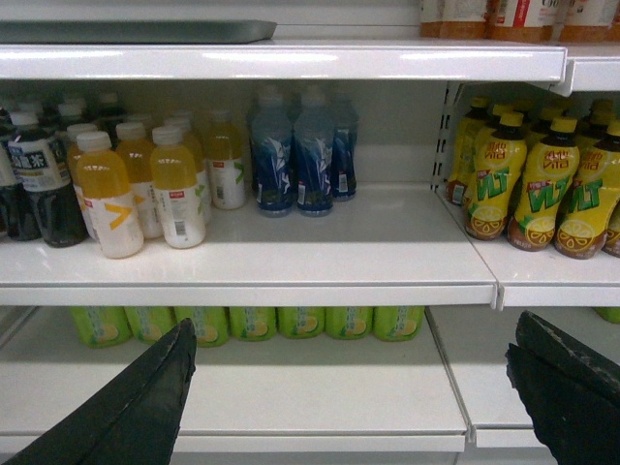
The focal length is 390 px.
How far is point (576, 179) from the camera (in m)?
0.567
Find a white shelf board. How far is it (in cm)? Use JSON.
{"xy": [320, 394], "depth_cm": 69.9}
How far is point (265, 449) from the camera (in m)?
0.640
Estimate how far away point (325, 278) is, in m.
0.560
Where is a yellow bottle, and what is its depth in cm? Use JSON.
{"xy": [102, 171], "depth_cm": 53.8}
